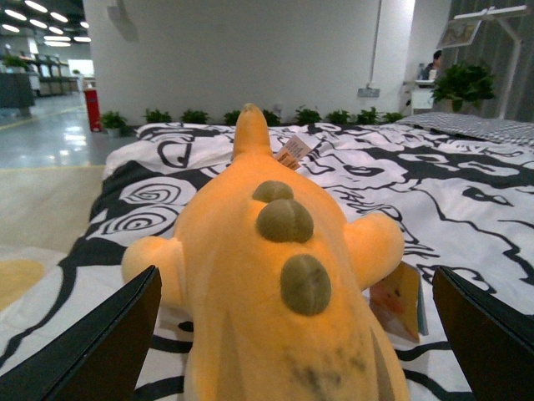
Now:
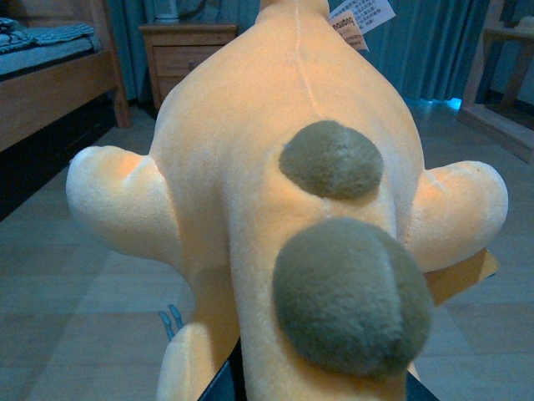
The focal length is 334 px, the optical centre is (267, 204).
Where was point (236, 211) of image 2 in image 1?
moved
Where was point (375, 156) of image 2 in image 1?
moved
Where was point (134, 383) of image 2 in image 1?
out of view
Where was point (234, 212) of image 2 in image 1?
moved
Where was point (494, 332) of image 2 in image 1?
out of view
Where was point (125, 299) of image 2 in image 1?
out of view
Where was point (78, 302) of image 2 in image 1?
out of view
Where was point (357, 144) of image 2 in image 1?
moved
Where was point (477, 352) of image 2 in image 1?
out of view
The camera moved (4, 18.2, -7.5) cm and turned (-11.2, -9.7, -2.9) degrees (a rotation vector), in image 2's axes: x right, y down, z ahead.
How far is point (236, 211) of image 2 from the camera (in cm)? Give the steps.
Match in image 1: it moved, so can't triangulate
Depth: about 7.1 cm
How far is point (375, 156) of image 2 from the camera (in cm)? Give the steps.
Match in image 1: it moved, so can't triangulate
Depth: about 6.3 cm
